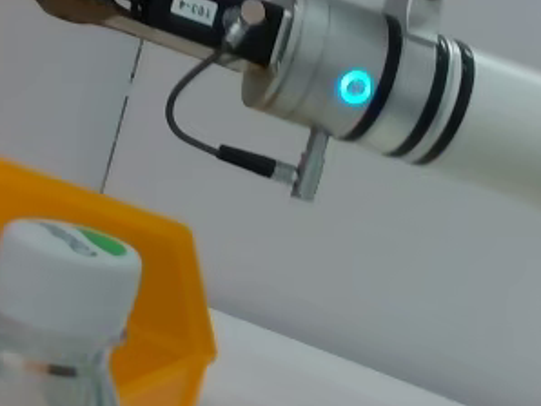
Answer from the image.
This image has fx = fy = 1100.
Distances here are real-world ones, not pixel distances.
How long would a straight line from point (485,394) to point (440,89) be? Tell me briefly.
Approximately 424 mm.
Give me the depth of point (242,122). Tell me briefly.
That's 905 mm.
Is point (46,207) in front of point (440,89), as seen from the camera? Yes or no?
no
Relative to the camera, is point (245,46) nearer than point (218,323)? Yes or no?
yes
